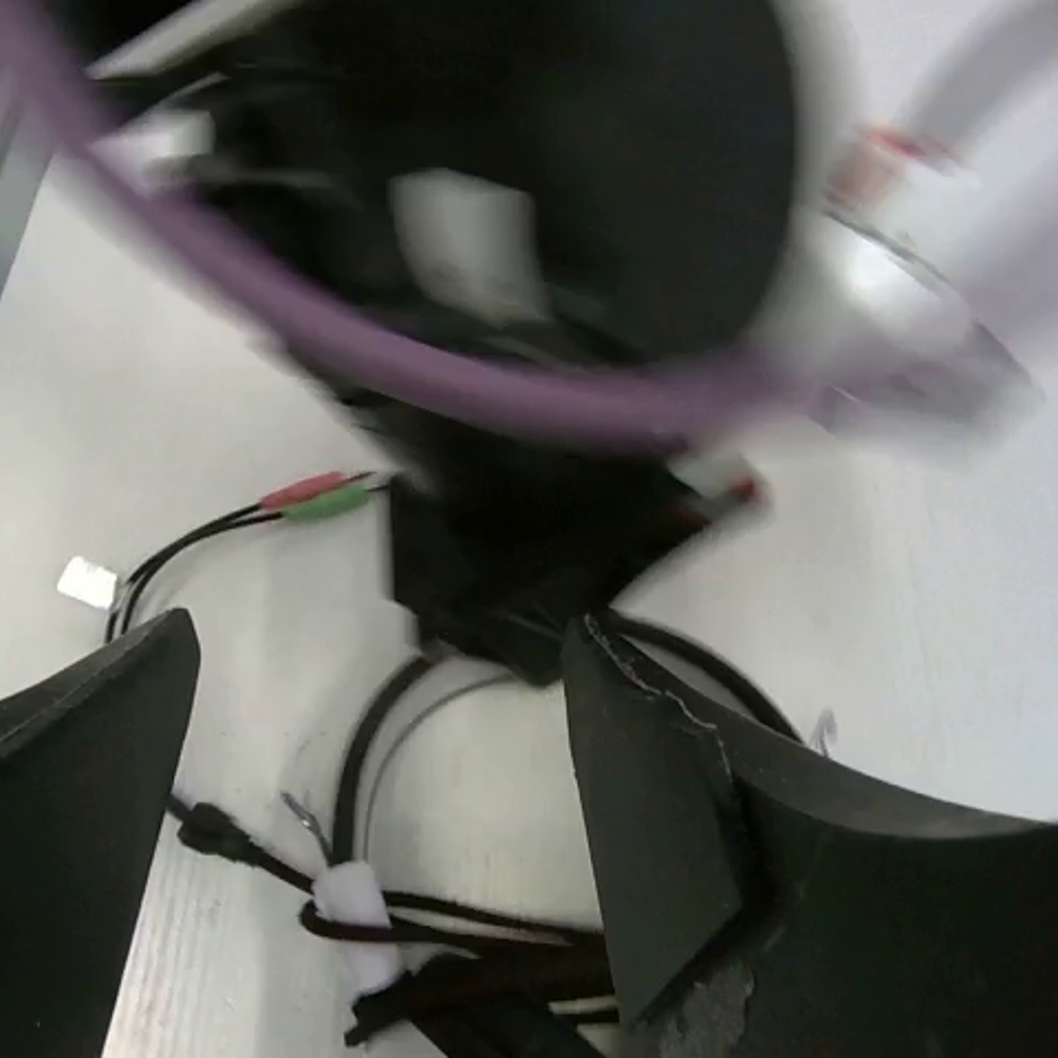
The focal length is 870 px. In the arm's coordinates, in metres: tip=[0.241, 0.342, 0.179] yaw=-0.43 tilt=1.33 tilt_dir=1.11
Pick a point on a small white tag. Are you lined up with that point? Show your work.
Small white tag: at (87, 580)
Spot straight below the gripper: (320, 792)
Offset right in the image ≈ -0.089 m
Offset up in the image ≈ 0.071 m
Image right, in the arm's axes = (cos(yaw), sin(yaw)) = (cos(-0.43), sin(-0.43)) = (0.909, -0.417)
Image up, in the arm's axes = (-sin(yaw), cos(yaw)) = (0.417, 0.909)
Move = offset right × image right + offset up × image up = -0.089 × (0.909, -0.417) + 0.071 × (0.417, 0.909) = (-0.051, 0.102) m
Target = tip + move = (0.241, 0.342) + (-0.051, 0.102) = (0.190, 0.444) m
Distance to move = √((-0.051)² + 0.102²) = 0.114 m
Lined up (within 0.02 m)? 0.114 ≥ 0.02, so no
